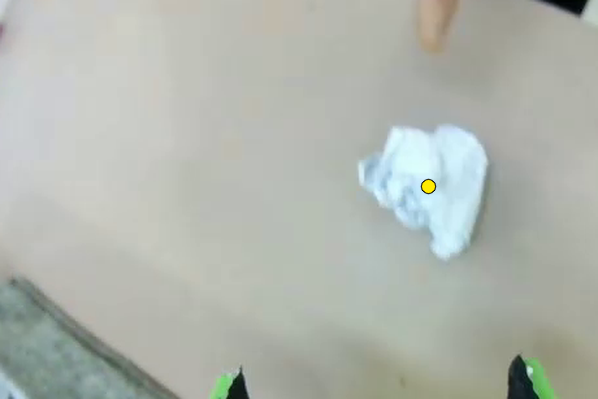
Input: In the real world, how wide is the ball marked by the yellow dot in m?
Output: Something like 0.053 metres.
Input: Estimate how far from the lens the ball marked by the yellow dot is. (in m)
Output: The depth is 0.198 metres.
